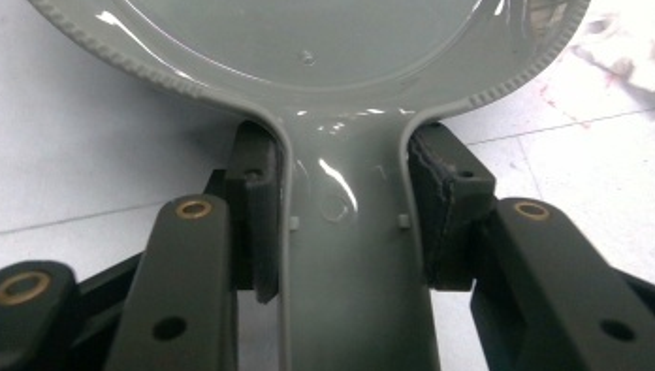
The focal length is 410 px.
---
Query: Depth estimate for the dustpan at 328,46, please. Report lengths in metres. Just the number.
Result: 0.129
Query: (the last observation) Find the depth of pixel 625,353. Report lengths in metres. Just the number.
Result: 0.052
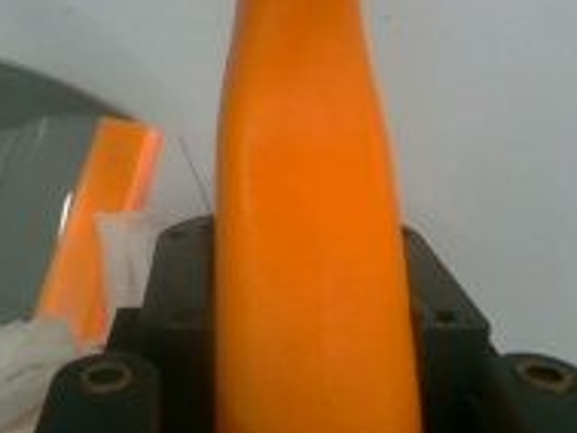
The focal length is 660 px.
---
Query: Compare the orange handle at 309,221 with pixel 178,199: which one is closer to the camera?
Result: orange handle at 309,221
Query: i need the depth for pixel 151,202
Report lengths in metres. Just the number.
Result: 0.172
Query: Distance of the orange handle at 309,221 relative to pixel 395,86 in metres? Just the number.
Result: 0.113
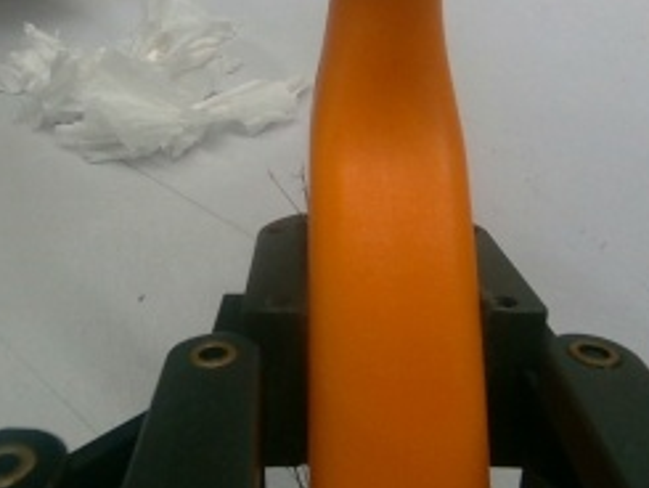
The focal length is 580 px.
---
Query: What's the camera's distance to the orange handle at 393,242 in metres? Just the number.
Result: 0.079
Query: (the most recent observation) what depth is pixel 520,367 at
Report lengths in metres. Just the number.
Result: 0.080
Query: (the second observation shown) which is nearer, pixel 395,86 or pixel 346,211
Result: pixel 346,211
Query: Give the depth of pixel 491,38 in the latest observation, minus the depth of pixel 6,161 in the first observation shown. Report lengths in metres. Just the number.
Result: 0.195
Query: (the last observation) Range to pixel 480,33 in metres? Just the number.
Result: 0.308
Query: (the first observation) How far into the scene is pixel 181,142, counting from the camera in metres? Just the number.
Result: 0.124
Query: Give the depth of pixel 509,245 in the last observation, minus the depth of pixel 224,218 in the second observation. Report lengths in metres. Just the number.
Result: 0.133
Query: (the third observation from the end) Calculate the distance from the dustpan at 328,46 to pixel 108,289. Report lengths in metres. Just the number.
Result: 0.095
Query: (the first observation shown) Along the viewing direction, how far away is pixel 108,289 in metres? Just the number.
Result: 0.069
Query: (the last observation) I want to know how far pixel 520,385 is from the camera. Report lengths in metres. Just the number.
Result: 0.080
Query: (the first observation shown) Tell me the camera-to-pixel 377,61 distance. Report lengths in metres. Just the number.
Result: 0.132
